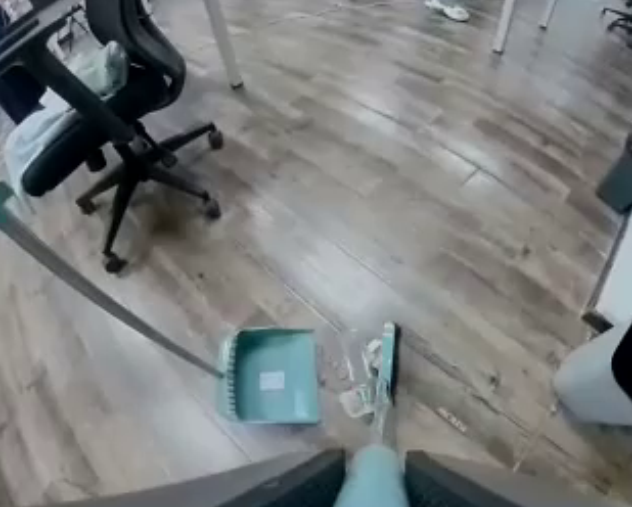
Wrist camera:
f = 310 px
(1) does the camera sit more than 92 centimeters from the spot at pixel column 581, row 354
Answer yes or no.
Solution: no
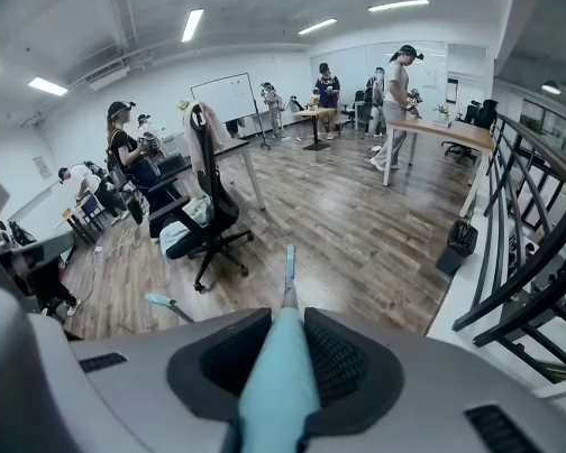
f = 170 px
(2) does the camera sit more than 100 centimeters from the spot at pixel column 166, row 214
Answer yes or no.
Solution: no
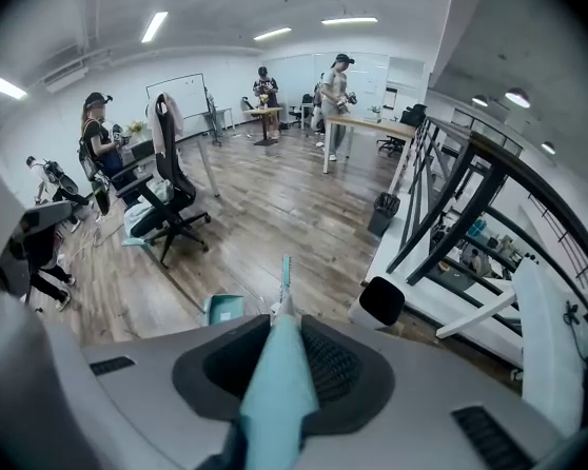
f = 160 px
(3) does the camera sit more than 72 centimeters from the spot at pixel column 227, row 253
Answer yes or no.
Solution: yes
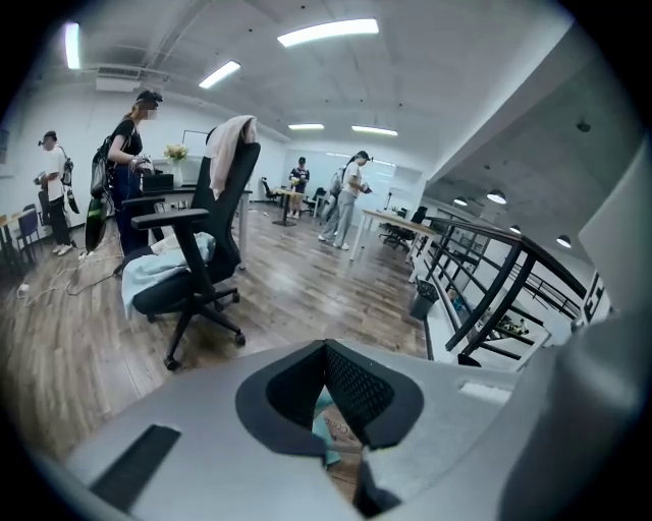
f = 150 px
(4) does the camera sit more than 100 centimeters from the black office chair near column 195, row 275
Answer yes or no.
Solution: no
